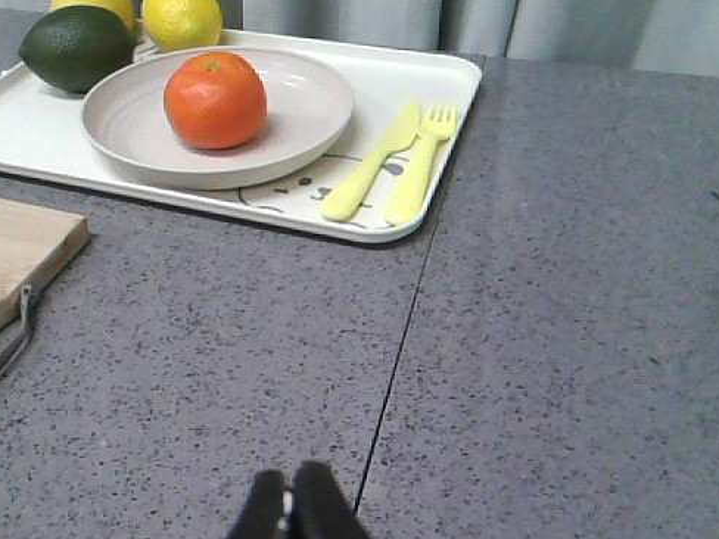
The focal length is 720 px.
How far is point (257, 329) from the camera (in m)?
0.393
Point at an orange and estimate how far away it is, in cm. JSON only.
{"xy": [214, 96], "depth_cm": 48.3}
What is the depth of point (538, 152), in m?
0.520
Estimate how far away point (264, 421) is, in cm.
34.6
